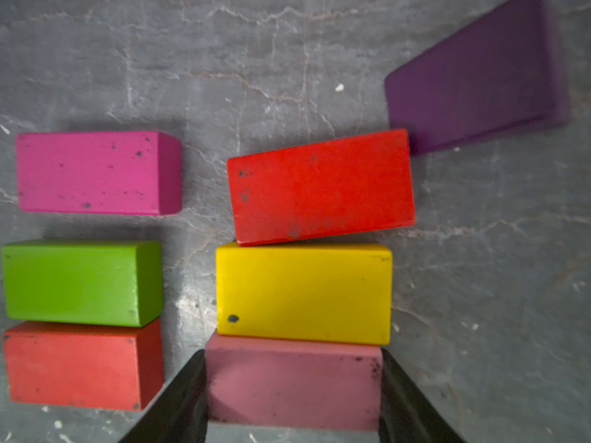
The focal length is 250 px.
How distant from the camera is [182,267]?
104mm

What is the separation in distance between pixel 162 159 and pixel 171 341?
0.235 feet

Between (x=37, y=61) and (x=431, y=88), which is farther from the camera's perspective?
(x=37, y=61)

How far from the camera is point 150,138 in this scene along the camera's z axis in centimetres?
8.7

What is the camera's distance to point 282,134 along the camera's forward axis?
0.317 ft

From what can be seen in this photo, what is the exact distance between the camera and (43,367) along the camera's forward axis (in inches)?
3.88

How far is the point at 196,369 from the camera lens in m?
0.082

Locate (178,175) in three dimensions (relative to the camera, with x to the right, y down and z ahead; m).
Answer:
(-0.047, -0.017, 0.099)

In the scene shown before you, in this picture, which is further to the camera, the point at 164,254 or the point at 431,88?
the point at 164,254

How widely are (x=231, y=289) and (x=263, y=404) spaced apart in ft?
0.126

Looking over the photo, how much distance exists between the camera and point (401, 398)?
0.073 metres

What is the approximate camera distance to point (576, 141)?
8.6 cm

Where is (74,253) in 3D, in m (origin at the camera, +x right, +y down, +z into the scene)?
(-0.085, 0.011, 0.093)

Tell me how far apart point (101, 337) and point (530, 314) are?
160 mm

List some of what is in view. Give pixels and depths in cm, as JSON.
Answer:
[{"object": "purple brick", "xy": [473, 76], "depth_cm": 7.0}, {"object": "yellow brick", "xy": [304, 294], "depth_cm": 8.5}, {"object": "red brick", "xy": [322, 185], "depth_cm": 8.2}, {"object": "dusty pink brick", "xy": [293, 387], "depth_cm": 8.4}]

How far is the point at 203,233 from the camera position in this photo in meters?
0.102

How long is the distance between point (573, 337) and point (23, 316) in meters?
0.210
